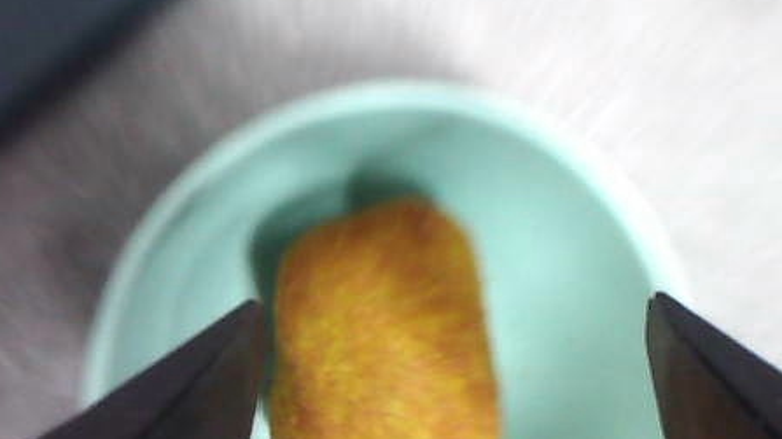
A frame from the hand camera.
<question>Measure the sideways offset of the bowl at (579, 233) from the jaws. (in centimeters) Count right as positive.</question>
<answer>2.7</answer>
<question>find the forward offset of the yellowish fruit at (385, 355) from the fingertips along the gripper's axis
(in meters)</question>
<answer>0.031</answer>
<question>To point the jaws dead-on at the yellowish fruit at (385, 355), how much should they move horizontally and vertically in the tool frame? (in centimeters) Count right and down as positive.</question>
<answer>-1.6, 2.9</answer>
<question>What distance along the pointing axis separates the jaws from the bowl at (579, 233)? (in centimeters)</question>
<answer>6.2</answer>
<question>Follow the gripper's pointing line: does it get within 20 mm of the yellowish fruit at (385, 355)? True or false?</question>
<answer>false</answer>
